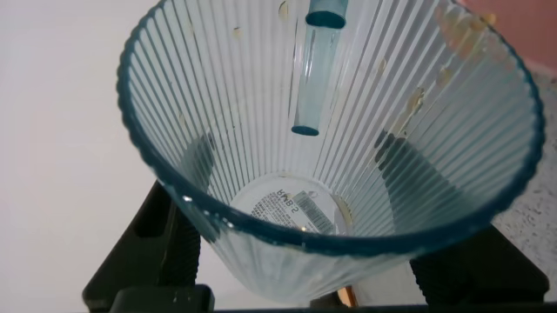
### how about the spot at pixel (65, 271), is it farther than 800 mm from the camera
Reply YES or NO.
NO

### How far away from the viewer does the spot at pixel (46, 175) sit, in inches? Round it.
about 14 in

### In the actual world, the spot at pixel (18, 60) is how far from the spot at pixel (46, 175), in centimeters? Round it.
about 14 cm

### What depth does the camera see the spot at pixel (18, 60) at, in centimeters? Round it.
about 31 cm

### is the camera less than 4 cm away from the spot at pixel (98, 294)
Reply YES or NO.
NO

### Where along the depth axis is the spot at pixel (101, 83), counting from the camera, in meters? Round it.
about 0.32 m

